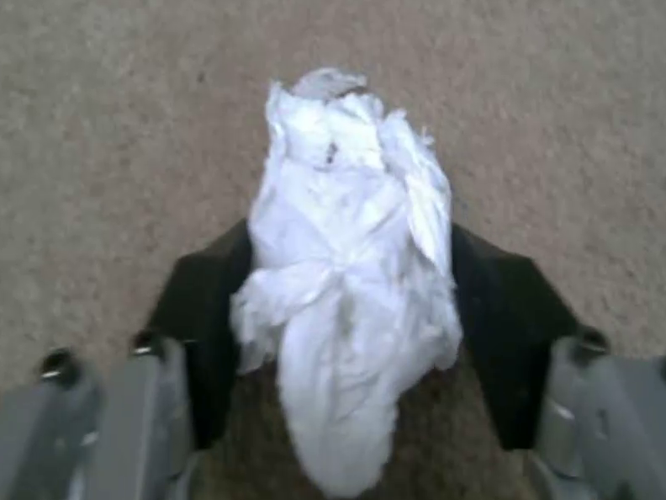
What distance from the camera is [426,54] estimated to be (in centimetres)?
17.4

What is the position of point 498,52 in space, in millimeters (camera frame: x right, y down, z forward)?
(71, -64, 179)

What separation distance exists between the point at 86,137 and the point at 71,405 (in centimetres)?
9.8

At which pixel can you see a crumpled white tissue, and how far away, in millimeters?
(351, 288), 104 millimeters

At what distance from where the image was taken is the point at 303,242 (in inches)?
4.37

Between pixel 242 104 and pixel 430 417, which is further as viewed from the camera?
pixel 242 104

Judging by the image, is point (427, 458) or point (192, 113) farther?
point (192, 113)

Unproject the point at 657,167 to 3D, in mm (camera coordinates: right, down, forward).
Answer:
(124, -24, 161)

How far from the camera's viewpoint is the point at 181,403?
0.075m

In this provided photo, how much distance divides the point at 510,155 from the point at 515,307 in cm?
8.3

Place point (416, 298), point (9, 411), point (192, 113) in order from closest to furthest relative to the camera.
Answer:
point (9, 411), point (416, 298), point (192, 113)

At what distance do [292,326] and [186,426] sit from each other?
3.1 cm

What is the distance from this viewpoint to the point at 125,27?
16.4cm

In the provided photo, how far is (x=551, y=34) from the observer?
187mm

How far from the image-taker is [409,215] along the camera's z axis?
0.377ft

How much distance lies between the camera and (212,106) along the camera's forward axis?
0.152 m

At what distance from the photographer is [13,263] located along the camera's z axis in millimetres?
122

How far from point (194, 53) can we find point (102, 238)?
6.9 centimetres
